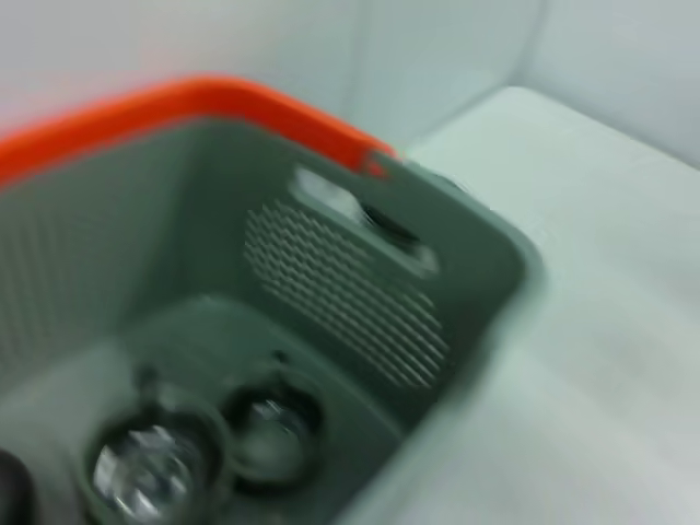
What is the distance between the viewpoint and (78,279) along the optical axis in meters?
0.432

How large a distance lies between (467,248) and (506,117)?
498 millimetres

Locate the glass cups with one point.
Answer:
(148, 471)

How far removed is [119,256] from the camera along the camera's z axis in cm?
44.8

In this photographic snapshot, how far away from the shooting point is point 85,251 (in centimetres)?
42.2

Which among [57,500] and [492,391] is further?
[492,391]

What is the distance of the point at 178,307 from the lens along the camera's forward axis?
0.519 meters

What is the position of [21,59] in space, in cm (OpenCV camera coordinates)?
(-16.2, -10.5, 34.0)

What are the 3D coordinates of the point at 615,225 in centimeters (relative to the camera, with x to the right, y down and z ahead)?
(27.9, -4.2, 68.9)

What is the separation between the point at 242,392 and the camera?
44.5 centimetres

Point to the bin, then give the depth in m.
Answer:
(361, 296), 0.449 m

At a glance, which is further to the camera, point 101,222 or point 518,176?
point 518,176

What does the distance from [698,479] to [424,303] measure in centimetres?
25.3

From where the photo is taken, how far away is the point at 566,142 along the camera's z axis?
0.794 meters

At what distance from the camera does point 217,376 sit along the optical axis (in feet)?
1.582

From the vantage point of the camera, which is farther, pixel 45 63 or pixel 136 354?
pixel 136 354

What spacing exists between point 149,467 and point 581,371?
1.111 ft

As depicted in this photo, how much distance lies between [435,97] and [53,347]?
1.543ft

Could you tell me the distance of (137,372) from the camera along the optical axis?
474 mm
